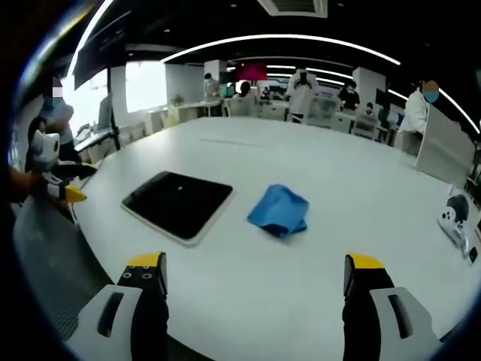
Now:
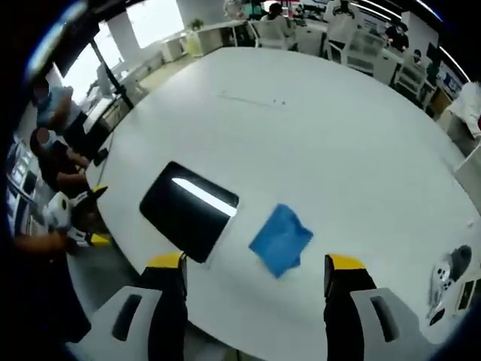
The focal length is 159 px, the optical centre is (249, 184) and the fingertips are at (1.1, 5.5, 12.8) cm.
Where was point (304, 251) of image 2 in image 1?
[306, 217]
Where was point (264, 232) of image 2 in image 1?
[260, 205]
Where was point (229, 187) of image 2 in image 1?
[222, 182]
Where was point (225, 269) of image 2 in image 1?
[220, 242]
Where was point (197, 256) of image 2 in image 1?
[186, 233]
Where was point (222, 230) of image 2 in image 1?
[216, 208]
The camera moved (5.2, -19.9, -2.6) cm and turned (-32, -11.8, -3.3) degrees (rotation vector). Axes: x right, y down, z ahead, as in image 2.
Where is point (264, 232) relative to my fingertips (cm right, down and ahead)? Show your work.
Same point in image 1: (260, 205)
Lens distortion: small
With the camera's turn undone = (260, 205) rotated by (32, 11.8, 3.3) degrees = (299, 112)
Disparity in y = 112 - 232 = -120 px
Pixels from centre = 112 - 184 = -72 px
Depth = (focal length * move down - pixels from centre * move ahead) / disparity = (159 * (-19.9) - (-72) * (-2.6)) / (-120) = (-3164.1 - 187.2) / (-120) = -3351.3 / (-120) = 27.9 cm
Right of the camera ≈ 2.7 cm
Down from the camera ≈ 8.9 cm
Offset = (right, down, depth) - fingertips = (2.7, 8.9, 27.9) - (1.1, 5.5, 12.8) = (1.6, 3.4, 15.1) cm
Is that point where the fingertips would close? no
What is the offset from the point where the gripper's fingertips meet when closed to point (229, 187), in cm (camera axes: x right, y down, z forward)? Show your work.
Same point in image 1: (222, 182)
Lens distortion: small
With the camera's turn undone = (222, 182) rotated by (32, 11.8, 3.3) degrees = (257, 81)
Disparity in y = 81 - 187 = -106 px
Pixels from centre = 81 - 184 = -103 px
Depth = (focal length * move down - pixels from centre * move ahead) / disparity = (159 * (-19.9) - (-103) * (-2.6)) / (-106) = (-3164.1 - 267.8) / (-106) = -3431.9 / (-106) = 32.4 cm
Right of the camera = (x - centre x) * depth / focal length = (229 - 249) * 32.4 / 159 = -4.1 cm
Down from the camera = (y - centre y) * depth / focal length = (187 - 184) * 32.4 / 159 = 0.6 cm
Offset = (right, down, depth) - fingertips = (-4.1, 0.6, 32.4) - (1.1, 5.5, 12.8) = (-5.2, -4.9, 19.6) cm
Is that point where the fingertips would close? no
